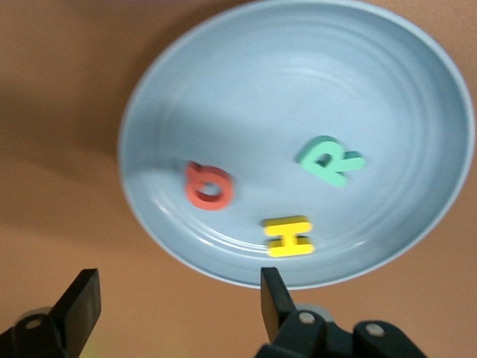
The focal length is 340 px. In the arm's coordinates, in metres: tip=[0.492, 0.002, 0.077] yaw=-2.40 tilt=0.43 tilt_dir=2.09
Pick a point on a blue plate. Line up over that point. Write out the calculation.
Blue plate: at (297, 56)
Where the gripper would land: (194, 191)
Error right in the picture ≈ 0.056 m
Error up in the picture ≈ 0.087 m
Picture right, in the arm's axes = (cos(yaw), sin(yaw)) = (cos(-2.40), sin(-2.40)) = (-0.737, -0.675)
Picture up, in the arm's axes = (-sin(yaw), cos(yaw)) = (0.675, -0.737)
Move = error right × picture right + error up × picture up = 0.056 × (-0.737, -0.675) + 0.087 × (0.675, -0.737) = (0.017, -0.102) m
Goal = tip + move = (0.492, 0.002) + (0.017, -0.102) = (0.509, -0.100) m
Length of the move = √(0.017² + (-0.102)²) = 0.103 m
Lined up to begin with (within 0.02 m)? 0.103 ≥ 0.02, so no
